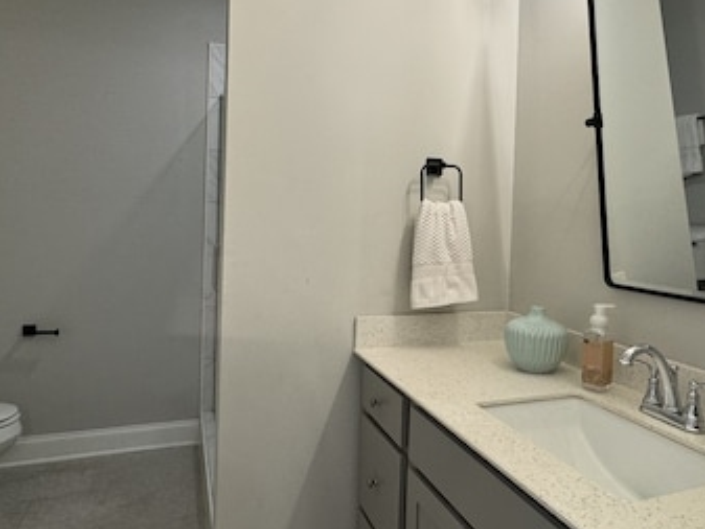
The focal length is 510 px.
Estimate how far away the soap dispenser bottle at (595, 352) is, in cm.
130.1
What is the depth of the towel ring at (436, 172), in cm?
164.8
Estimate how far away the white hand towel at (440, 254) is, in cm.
157.0
